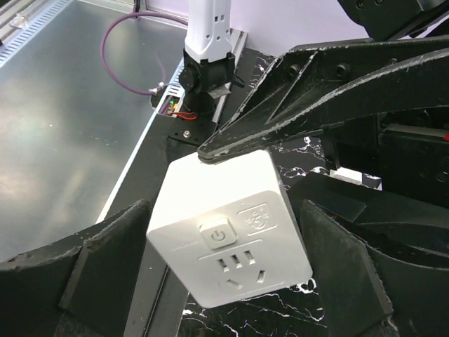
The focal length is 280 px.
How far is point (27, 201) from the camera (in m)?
0.433
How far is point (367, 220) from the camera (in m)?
0.150
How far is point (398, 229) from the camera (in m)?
0.144
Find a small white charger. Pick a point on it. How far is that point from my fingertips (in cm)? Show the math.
Where the fingertips would meet: pixel (224, 207), depth ~ 14.9 cm
Small white charger: pixel (223, 229), depth ~ 10.8 cm
Forward = object depth - fingertip depth = 10.8 - 14.9 = -4.1 cm
Right of the fingertips ~ 0.0 cm
Down from the fingertips ~ 0.4 cm
Straight-line distance = sqrt(forward**2 + right**2 + down**2) = sqrt((-4.1)**2 + 0.0**2 + 0.4**2) = 4.1 cm
